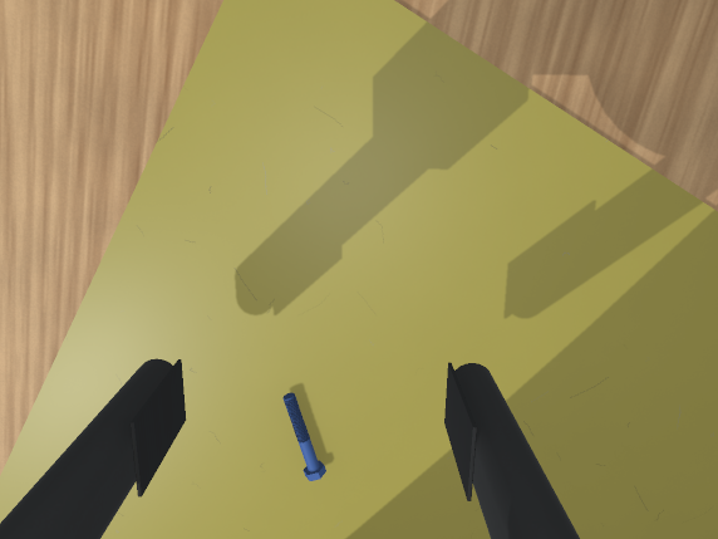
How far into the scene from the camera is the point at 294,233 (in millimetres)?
190

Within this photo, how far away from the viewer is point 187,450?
0.22 m

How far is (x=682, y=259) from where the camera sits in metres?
0.19

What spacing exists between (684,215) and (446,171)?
0.286ft

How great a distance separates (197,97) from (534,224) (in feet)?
0.41

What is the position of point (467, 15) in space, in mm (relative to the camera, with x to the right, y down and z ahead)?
(35, -83, 171)

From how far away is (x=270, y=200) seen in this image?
18.6cm

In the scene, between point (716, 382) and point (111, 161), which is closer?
point (111, 161)

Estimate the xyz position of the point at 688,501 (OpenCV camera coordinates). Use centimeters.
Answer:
(13.9, 9.8, 22.4)

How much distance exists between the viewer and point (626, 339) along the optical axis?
20.2 centimetres

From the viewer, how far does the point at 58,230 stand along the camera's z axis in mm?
191

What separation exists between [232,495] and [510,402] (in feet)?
0.40

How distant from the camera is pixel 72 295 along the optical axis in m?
0.20

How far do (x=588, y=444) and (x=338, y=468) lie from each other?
4.03 inches

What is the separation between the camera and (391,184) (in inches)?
7.27
